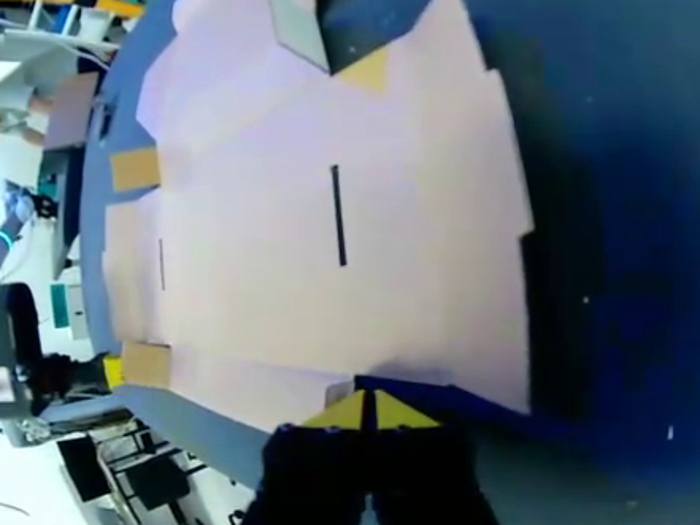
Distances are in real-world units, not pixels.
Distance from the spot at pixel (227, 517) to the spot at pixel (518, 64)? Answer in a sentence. In the real scene, the spot at pixel (518, 64) and the spot at pixel (227, 517) are separated by 282.9 cm, point to point.
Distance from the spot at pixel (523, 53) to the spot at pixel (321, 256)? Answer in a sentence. In the real scene, the spot at pixel (321, 256) and the spot at pixel (523, 53) are separated by 11.9 cm, point to point.
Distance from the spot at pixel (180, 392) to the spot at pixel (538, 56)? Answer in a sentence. In the real scene, the spot at pixel (538, 56) and the spot at pixel (180, 392) are separated by 30.8 cm, point to point.
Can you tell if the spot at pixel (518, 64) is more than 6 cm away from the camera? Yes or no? yes
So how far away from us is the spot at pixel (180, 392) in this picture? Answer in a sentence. The spot at pixel (180, 392) lies at roughly 23.0 cm from the camera.
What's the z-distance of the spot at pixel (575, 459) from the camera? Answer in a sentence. The range from the camera to the spot at pixel (575, 459) is 8.4 cm.
